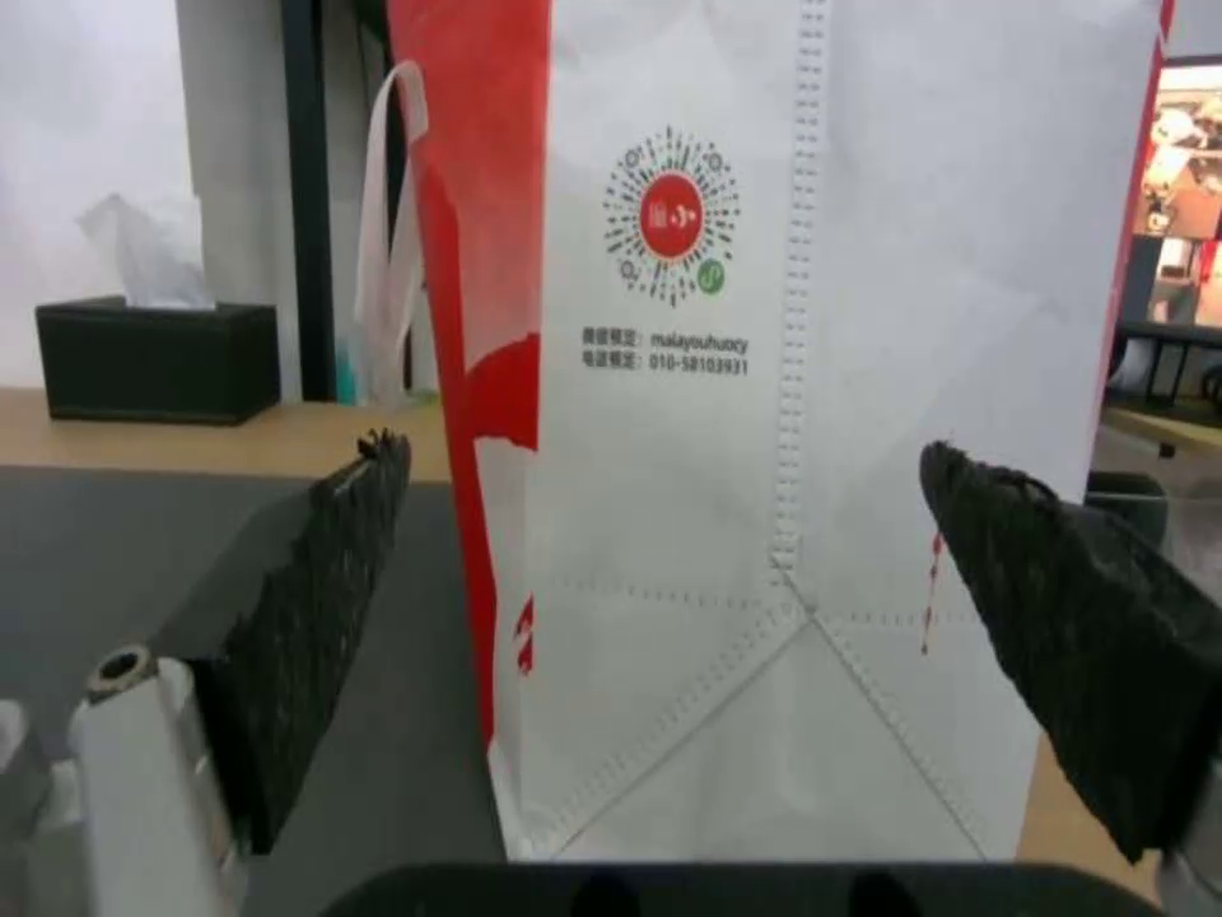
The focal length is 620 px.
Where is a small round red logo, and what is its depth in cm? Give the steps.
Location: (672, 208)
Edges: (639, 215), (703, 215)
Apparent span = 703 − 639 = 64 px
Physical span ≈ 2.1 cm
Distance from the camera = focal length × physical span / apparent span = 620 × 2.1 / 64 = 20.3 cm
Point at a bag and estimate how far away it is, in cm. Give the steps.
Location: (752, 250)
Edges: (447, 429), (1092, 429)
Apparent span = 1092 − 447 = 645 px
Physical span ≈ 23.1 cm
Distance from the camera = focal length × physical span / apparent span = 620 × 23.1 / 645 = 22.2 cm
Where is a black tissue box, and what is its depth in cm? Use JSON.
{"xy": [121, 361], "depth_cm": 70.0}
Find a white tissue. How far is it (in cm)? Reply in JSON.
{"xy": [150, 243], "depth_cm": 71.9}
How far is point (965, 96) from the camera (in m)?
0.20
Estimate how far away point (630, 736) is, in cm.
22.4
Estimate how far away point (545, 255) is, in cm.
21.4
